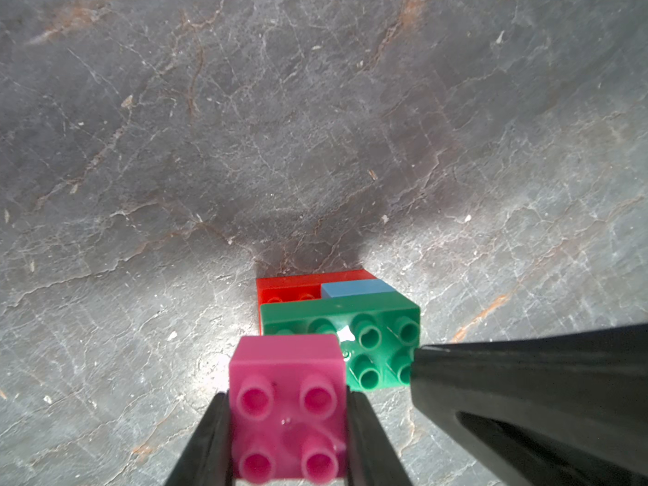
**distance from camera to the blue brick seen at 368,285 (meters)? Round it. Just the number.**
0.15

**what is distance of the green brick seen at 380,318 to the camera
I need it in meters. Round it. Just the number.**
0.13

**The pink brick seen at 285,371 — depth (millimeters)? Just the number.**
81

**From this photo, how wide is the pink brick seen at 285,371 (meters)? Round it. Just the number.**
0.03

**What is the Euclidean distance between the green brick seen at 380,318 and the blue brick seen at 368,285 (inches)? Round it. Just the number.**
1

